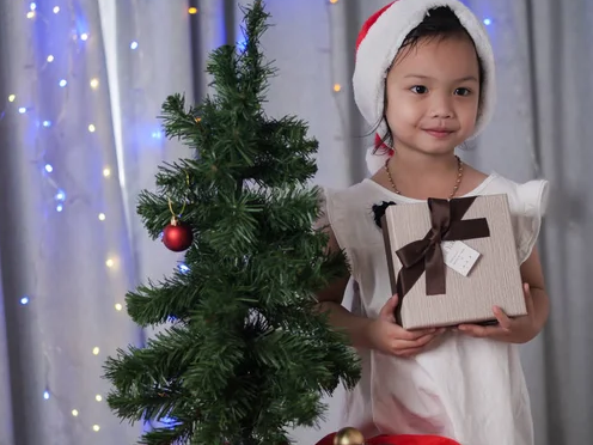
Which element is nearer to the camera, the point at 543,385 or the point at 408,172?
the point at 408,172

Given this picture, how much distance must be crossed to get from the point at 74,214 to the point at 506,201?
127cm

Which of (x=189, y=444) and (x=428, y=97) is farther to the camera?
(x=428, y=97)

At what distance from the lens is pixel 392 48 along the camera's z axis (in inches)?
46.1

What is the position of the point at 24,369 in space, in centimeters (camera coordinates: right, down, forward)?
(-74, 40, 197)

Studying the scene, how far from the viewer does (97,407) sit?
1958mm

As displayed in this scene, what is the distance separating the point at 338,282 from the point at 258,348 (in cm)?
42

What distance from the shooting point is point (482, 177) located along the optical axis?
4.15ft

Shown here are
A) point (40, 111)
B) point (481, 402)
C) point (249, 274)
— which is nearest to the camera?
point (249, 274)

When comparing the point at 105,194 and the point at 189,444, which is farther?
the point at 105,194

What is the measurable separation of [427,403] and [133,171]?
1.12 m

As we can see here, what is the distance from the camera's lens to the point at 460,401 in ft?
3.67

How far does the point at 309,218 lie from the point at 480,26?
1.77 feet

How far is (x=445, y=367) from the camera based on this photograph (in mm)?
1126

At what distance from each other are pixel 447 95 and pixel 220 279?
1.70ft

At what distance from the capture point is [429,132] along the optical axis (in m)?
1.17

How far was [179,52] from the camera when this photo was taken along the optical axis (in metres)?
1.91

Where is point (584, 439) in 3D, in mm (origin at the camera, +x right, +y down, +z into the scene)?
(891, 672, 2253)

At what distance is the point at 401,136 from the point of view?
120 centimetres

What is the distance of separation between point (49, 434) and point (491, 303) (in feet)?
4.62

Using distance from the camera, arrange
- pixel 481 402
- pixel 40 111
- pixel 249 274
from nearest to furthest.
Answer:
pixel 249 274
pixel 481 402
pixel 40 111

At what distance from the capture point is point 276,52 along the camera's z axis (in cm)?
203

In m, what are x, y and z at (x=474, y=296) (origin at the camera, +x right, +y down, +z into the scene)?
(0.25, 0.10, 1.01)
